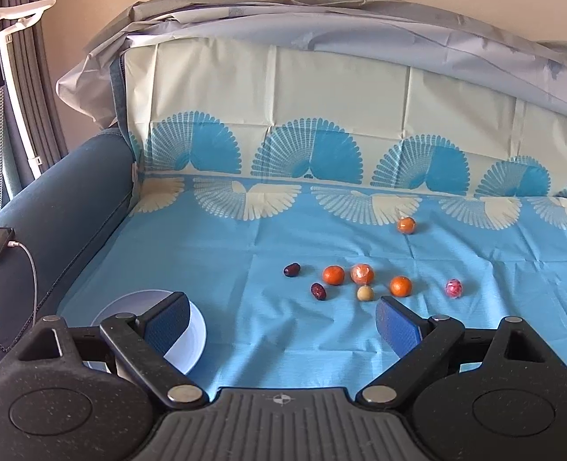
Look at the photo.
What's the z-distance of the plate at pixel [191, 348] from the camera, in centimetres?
45.6 centimetres
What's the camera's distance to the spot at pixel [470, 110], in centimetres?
69.7 centimetres
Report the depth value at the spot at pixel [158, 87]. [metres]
0.738 metres
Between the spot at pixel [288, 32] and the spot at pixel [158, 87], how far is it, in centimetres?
35.2 centimetres
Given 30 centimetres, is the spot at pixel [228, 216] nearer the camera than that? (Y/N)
N
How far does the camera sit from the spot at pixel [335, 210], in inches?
29.6 inches
